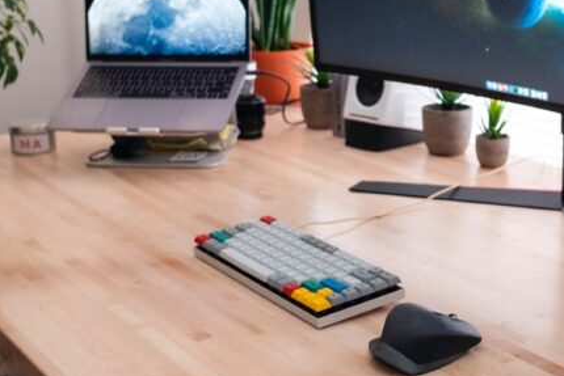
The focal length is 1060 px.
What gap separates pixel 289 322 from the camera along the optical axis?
4.06 feet

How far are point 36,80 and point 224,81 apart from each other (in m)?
1.12

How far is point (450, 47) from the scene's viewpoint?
1.62 metres

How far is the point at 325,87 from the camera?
85.2 inches

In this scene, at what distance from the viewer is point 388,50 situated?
174 cm

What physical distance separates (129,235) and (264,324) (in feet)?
1.35

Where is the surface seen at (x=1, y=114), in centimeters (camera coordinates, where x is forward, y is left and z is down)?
(299, 77, -20)

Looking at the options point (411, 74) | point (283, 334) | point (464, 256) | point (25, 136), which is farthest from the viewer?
point (25, 136)

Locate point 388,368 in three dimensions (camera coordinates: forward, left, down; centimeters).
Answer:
(110, -11, 19)

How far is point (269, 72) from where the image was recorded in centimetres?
236

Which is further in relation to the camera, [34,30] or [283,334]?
[34,30]

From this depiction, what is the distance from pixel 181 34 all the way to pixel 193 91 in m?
0.14

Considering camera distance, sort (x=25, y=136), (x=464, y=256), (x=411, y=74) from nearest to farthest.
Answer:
(x=464, y=256) < (x=411, y=74) < (x=25, y=136)

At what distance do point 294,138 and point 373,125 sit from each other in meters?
0.20

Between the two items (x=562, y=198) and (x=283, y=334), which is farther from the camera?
(x=562, y=198)

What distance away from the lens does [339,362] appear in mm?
1127

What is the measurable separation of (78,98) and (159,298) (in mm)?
845

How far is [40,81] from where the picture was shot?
3029 mm

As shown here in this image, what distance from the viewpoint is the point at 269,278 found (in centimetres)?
131

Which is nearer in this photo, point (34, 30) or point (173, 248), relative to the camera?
point (173, 248)

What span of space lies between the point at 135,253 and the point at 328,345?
16.7 inches

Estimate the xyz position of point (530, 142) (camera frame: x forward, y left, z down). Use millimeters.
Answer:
(2124, -506, -93)

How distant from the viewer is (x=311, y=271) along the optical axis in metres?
1.32
